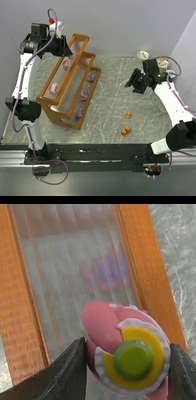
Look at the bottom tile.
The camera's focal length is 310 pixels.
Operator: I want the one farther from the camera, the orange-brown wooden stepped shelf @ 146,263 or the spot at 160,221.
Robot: spot at 160,221
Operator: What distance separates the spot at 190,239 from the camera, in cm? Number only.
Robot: 53.4
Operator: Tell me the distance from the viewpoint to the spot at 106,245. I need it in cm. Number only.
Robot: 20.3
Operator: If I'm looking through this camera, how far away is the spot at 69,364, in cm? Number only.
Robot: 11.4
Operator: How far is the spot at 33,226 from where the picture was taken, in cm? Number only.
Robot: 19.8
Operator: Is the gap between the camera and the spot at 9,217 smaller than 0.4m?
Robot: yep
